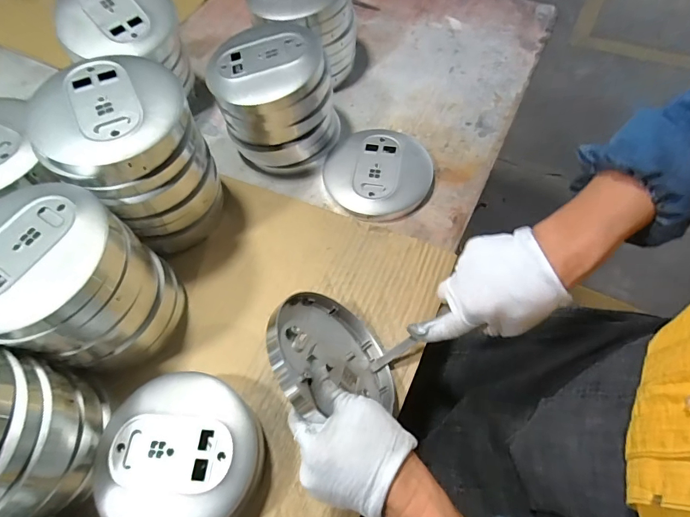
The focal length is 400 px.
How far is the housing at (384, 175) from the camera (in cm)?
50.9
